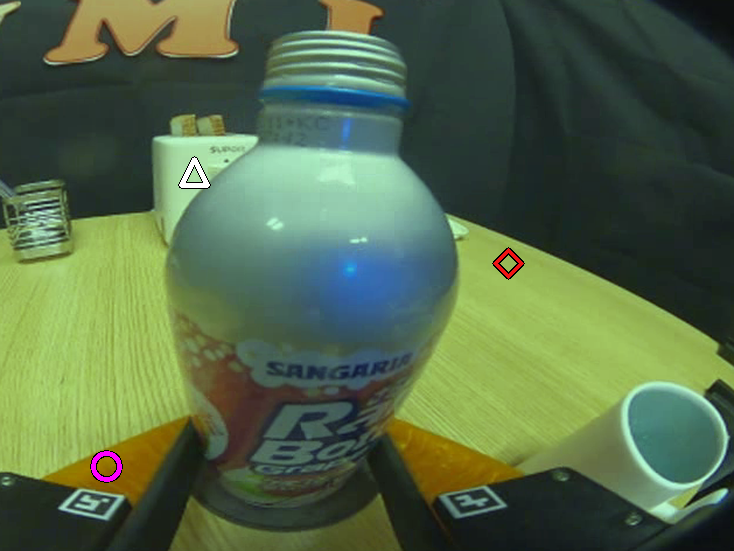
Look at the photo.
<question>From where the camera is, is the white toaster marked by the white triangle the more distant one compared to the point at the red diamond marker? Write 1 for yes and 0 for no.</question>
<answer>0</answer>
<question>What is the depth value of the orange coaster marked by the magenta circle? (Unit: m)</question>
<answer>0.067</answer>
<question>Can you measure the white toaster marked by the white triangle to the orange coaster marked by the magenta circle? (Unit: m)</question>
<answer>0.284</answer>
